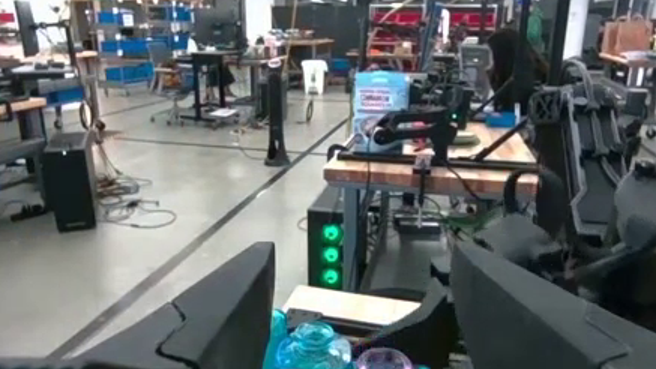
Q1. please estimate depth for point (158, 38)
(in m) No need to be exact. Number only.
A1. 6.2

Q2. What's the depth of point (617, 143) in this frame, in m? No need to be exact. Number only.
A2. 0.4

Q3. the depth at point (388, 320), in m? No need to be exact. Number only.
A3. 0.8

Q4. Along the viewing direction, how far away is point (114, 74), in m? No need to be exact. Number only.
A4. 6.1

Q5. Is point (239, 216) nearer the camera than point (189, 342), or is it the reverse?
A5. point (189, 342)

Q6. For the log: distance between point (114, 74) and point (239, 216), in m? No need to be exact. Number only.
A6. 3.7

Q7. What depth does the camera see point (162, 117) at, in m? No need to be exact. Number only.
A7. 6.4

